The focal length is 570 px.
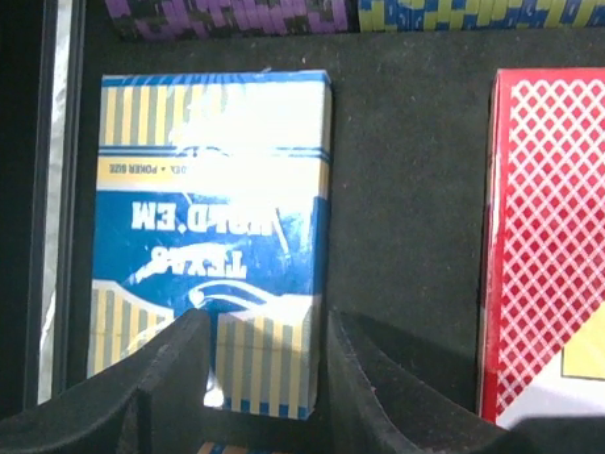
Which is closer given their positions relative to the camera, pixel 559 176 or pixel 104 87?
pixel 559 176

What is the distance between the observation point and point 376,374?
98mm

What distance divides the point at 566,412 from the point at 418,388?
6.1 centimetres

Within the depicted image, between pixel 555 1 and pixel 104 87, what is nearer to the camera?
pixel 555 1

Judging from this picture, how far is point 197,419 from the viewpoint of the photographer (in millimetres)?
128

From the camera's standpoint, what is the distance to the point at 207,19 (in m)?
0.158

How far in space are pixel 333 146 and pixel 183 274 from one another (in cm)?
5.3

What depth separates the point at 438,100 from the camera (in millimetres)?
150

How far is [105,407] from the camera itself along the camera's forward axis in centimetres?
8.1

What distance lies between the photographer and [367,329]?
151 millimetres

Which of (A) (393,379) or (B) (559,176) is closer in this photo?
(A) (393,379)

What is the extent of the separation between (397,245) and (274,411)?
0.054 metres

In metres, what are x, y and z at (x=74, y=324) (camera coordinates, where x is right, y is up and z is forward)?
(-0.068, -0.029, 0.168)

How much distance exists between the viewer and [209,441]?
0.158m

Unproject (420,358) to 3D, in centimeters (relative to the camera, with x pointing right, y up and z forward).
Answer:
(3.0, -3.4, 14.8)

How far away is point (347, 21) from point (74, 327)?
117 mm

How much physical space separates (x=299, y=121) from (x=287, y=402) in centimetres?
7.3

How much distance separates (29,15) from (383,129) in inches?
4.38

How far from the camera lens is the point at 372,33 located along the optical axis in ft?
0.508

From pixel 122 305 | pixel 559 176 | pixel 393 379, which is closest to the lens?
pixel 393 379

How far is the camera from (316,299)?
0.487 feet

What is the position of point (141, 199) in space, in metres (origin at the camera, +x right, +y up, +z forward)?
(-0.045, 0.008, 0.158)

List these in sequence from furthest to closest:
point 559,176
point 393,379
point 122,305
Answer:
point 122,305, point 559,176, point 393,379
